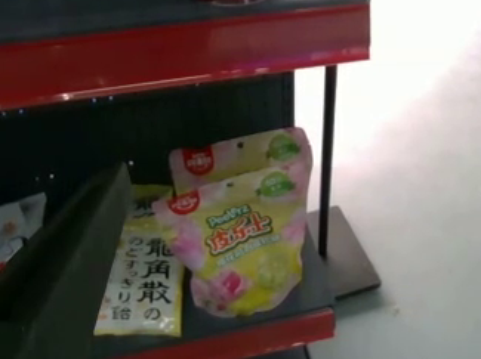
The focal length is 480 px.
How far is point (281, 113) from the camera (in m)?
0.818
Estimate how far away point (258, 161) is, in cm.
60.4
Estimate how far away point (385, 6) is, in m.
2.525
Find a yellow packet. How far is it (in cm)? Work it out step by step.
Pixel: (234, 223)
Edges: (183, 262), (305, 227)
Apparent size = √((305 − 183)² + (262 − 227)²) = 127 px
Physical size ≈ 15.9 cm
Distance = focal length × physical size / apparent size = 480 × 15.9 / 127 = 60.1 cm
